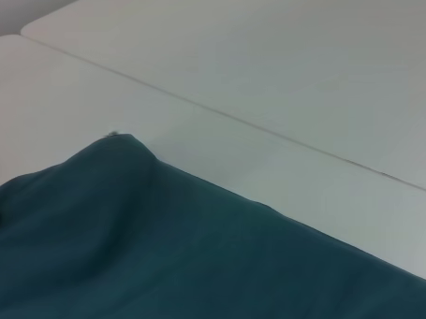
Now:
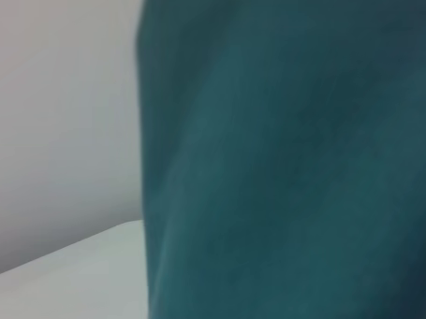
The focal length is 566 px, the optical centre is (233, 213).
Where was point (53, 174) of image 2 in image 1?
out of view
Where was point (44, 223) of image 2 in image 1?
out of view
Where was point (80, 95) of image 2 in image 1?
out of view
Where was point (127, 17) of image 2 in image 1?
out of view
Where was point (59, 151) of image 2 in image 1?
out of view
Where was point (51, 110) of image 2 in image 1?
out of view
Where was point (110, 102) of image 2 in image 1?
out of view
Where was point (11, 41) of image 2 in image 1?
out of view
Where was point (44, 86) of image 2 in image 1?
out of view
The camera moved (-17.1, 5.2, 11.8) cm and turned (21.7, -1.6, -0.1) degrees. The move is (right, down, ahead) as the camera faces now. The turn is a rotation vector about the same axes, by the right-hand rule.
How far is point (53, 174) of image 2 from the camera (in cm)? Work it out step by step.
Match in image 1: out of view, so can't triangulate
Depth: about 68.2 cm
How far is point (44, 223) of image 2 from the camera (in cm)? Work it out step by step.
Match in image 1: out of view, so can't triangulate
Depth: about 68.6 cm
